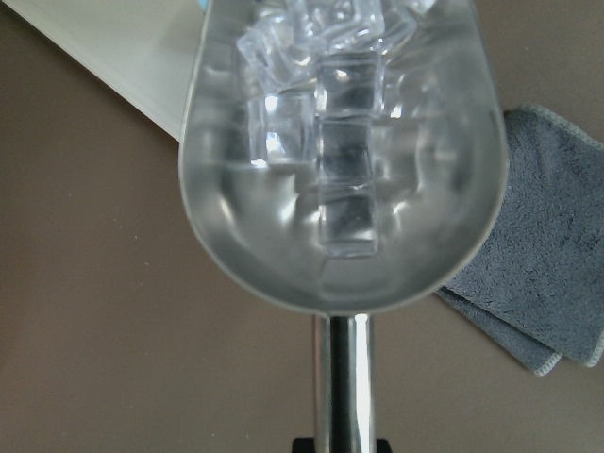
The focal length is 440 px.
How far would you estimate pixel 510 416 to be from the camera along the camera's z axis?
0.28 meters

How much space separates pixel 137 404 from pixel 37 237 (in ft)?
0.44

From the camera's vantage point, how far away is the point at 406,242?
0.13 meters

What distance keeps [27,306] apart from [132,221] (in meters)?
0.10

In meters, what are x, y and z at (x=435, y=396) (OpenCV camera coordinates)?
(0.084, 0.110, 0.278)

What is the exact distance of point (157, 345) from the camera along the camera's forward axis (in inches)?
11.55

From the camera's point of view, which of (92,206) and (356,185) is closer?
(356,185)

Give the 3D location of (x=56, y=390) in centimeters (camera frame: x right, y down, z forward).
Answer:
(-17.0, 11.4, 30.0)

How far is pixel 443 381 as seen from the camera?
278 millimetres

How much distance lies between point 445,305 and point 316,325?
197 mm

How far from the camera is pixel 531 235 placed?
266mm

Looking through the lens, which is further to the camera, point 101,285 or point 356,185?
point 101,285

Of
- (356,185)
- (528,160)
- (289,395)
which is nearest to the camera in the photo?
(356,185)

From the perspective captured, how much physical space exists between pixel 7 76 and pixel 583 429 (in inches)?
17.52

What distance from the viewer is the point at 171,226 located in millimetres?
291

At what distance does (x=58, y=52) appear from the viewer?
11.65 inches

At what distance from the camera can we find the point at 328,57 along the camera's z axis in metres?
0.13

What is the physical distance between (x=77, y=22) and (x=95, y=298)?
0.19 metres

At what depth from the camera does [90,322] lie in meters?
0.30

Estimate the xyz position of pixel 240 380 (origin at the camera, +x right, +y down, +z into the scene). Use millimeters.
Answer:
(-42, 103, 289)

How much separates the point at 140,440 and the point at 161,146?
0.20 meters

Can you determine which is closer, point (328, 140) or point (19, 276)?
point (328, 140)

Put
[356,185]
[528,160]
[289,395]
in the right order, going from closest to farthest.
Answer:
1. [356,185]
2. [528,160]
3. [289,395]
